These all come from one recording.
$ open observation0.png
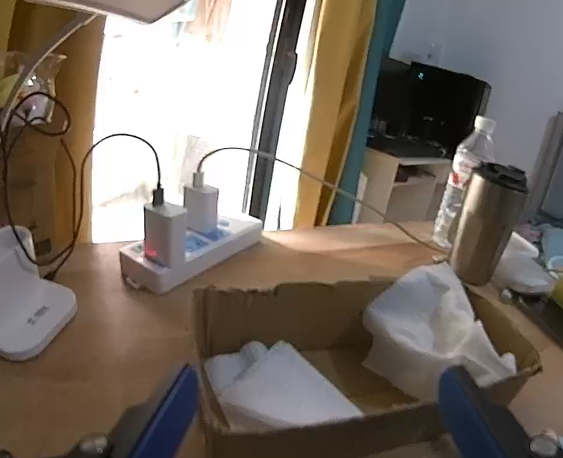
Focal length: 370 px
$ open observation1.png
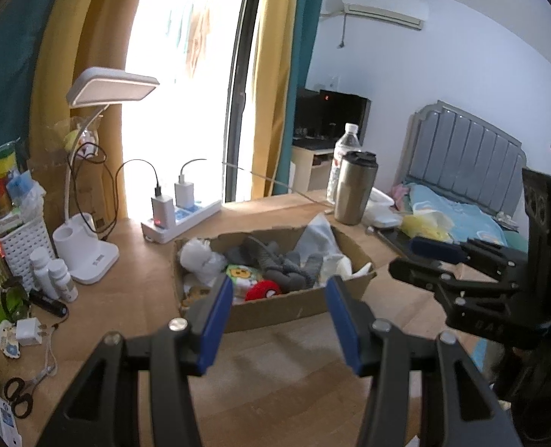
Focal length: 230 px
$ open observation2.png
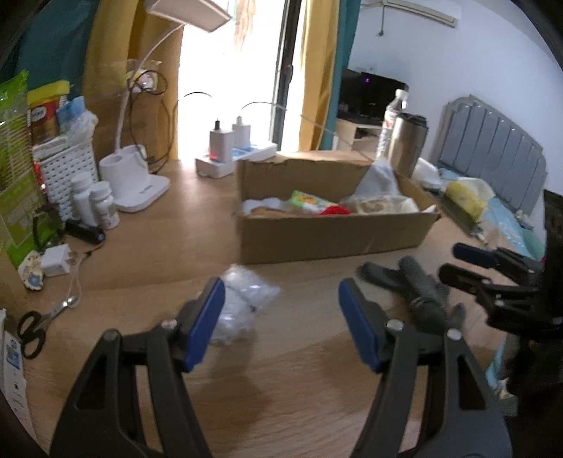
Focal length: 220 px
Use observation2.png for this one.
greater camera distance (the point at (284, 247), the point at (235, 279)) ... point at (284, 247)
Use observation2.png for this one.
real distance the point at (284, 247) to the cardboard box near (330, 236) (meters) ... 0.05
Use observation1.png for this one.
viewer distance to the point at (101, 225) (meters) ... 0.40
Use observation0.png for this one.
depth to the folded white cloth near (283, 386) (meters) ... 0.25
